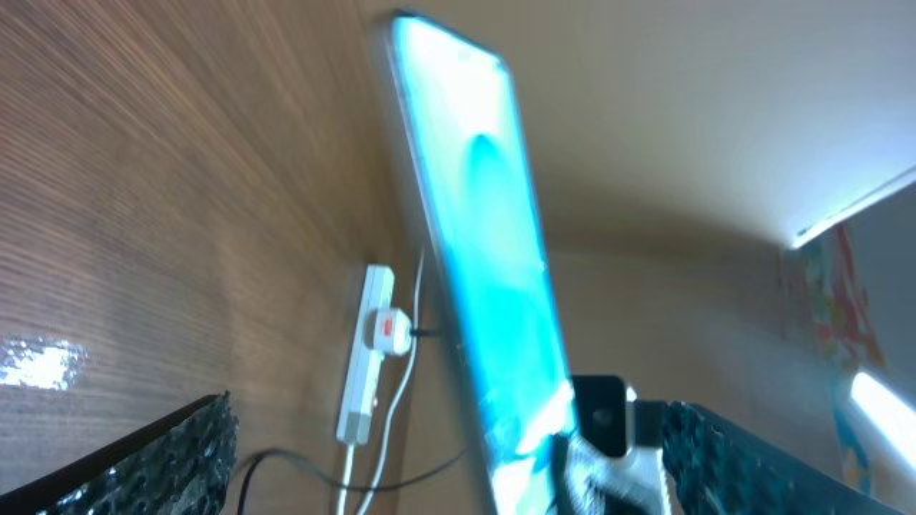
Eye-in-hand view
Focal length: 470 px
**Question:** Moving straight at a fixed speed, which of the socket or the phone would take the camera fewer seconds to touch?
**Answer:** the phone

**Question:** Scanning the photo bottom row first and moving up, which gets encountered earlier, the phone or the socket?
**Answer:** the socket

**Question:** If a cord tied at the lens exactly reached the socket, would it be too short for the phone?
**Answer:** no

